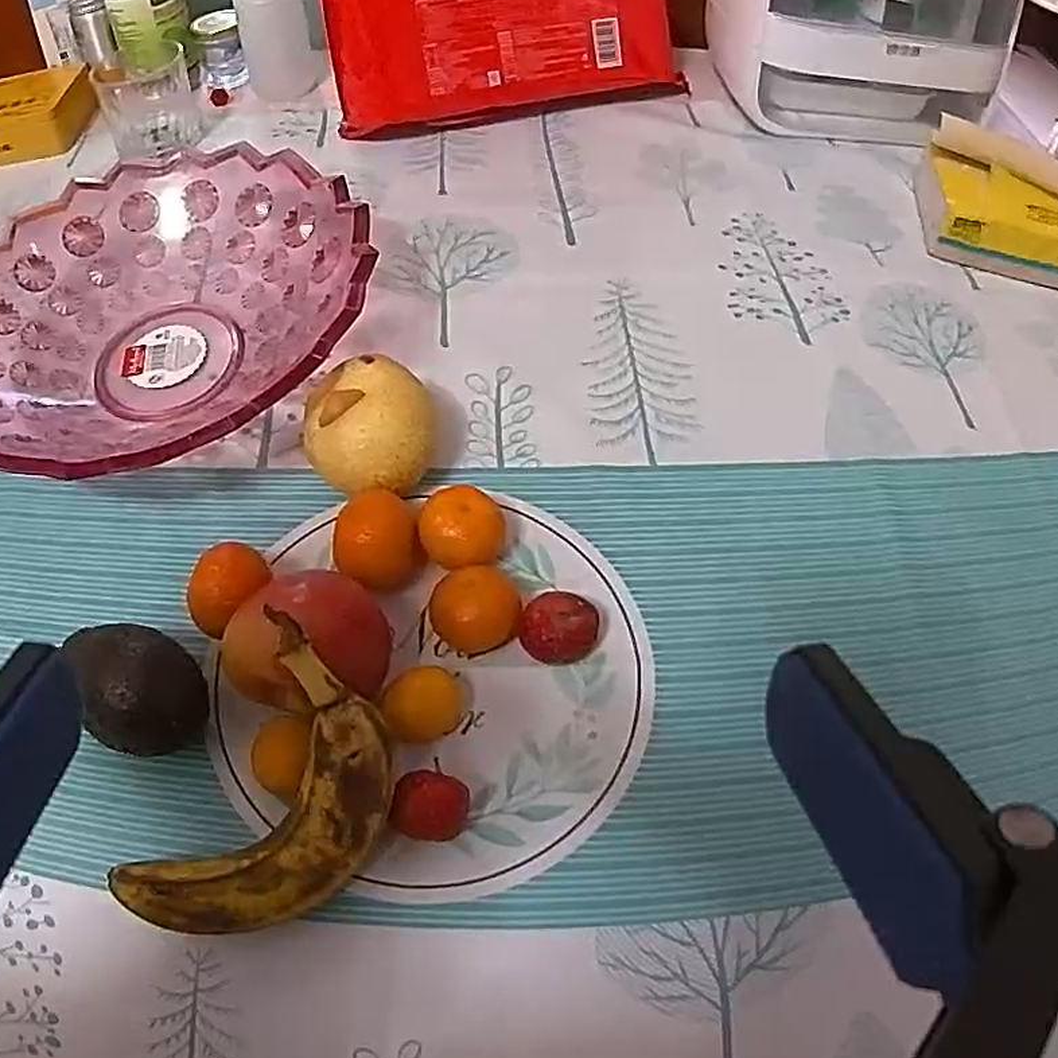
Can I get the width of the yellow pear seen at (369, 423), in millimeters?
around 68 mm
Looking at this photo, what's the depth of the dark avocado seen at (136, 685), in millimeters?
around 312 mm
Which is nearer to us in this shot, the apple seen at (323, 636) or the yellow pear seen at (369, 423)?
the apple
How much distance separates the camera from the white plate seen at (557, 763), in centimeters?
around 32.7 cm
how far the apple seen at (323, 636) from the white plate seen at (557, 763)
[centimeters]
around 11.7 cm
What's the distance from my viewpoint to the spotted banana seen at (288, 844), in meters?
around 0.280 m
